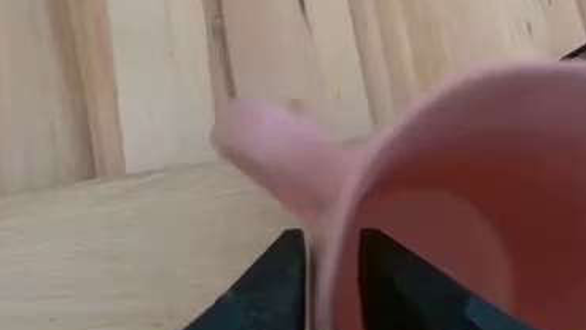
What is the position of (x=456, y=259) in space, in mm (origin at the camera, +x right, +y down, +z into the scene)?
(48, 27, 151)

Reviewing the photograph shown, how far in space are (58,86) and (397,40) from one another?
0.534 ft

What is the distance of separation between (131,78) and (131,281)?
0.338 ft

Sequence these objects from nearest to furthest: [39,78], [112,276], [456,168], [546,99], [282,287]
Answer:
[282,287], [546,99], [456,168], [112,276], [39,78]

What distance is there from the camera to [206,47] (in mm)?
246

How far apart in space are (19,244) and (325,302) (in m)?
0.14

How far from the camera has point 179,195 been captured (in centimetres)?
18.6

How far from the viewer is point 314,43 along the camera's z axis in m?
0.25

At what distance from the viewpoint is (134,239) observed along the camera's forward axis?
0.18 m

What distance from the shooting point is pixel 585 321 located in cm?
12.6

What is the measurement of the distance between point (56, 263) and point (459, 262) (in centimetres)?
13.5

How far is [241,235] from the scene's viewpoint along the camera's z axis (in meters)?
0.18

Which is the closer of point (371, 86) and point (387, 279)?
point (387, 279)

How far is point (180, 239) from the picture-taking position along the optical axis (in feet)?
0.60

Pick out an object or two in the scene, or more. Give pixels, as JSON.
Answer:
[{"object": "handle", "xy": [277, 165]}]

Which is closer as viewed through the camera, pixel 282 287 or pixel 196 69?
pixel 282 287

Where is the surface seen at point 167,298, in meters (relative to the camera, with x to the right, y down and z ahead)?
(-0.044, 0.047, 0.180)

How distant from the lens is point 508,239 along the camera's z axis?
0.480ft
